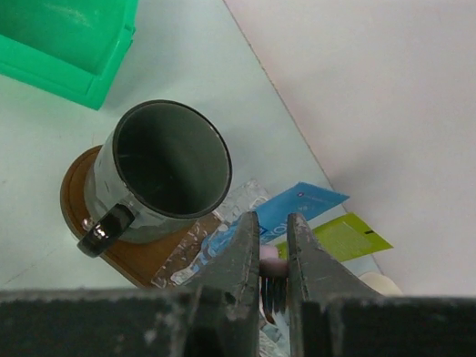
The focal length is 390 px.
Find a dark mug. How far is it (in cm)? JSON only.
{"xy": [161, 169], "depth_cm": 34.1}
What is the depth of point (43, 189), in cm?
31.3
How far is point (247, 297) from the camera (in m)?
0.076
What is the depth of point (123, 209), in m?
0.242
